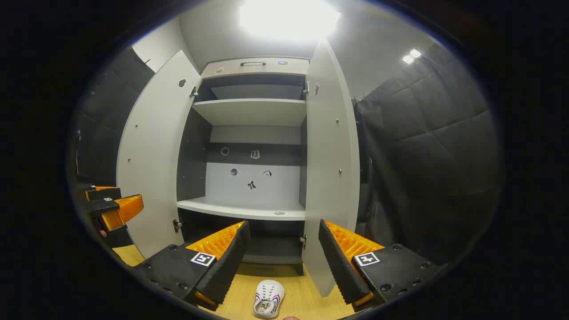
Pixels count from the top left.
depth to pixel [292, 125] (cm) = 70.3
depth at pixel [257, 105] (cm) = 50.8
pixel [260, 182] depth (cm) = 67.0
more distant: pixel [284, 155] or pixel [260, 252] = pixel [284, 155]
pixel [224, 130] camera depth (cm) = 68.6
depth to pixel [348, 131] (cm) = 18.4
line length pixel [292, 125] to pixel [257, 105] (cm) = 24.6
